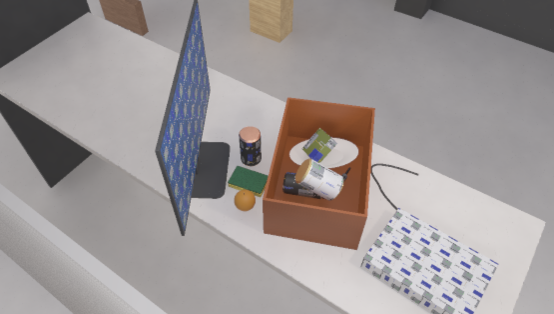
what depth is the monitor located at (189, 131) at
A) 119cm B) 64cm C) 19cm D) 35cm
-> A
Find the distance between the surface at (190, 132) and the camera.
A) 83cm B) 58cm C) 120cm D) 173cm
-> C
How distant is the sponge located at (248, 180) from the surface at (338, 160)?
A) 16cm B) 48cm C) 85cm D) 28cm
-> D
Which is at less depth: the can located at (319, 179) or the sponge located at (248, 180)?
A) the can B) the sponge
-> A
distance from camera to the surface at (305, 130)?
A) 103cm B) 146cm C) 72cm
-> B
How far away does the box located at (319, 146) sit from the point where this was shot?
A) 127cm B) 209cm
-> A
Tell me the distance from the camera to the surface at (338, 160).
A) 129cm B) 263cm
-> A
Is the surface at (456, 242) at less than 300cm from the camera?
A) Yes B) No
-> A
